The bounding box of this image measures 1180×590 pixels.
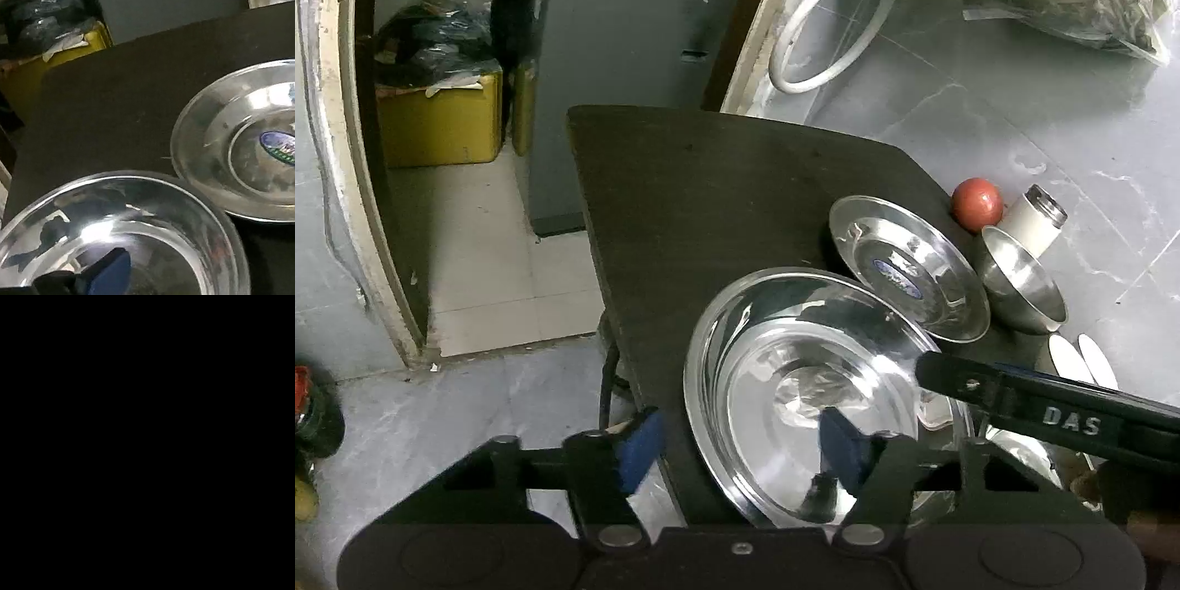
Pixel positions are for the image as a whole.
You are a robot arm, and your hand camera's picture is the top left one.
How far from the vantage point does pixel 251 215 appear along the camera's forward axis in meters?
0.191

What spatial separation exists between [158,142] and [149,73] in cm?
11.3

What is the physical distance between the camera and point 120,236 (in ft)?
0.694

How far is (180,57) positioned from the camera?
39.9cm

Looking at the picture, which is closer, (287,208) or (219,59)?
(287,208)

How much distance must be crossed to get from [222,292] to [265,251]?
5.9 centimetres

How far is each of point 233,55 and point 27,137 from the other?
0.727ft

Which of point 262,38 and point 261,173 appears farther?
point 262,38

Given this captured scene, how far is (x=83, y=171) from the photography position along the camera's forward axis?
31.1 centimetres

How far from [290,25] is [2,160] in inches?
31.92

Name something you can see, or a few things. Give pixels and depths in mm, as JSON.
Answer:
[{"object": "blue label", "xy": [292, 142], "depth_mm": 258}, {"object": "shiny steel plate", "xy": [167, 262], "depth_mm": 192}]

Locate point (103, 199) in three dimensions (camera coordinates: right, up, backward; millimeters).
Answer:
(-25, -29, -219)

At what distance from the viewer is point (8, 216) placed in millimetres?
299

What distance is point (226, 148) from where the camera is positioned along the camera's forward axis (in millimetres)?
271

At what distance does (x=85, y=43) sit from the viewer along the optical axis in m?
1.552

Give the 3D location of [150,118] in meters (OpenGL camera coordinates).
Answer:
(0.002, 0.025, -0.335)

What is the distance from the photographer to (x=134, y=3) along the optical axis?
1.029 m

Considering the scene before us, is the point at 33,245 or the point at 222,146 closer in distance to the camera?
the point at 33,245
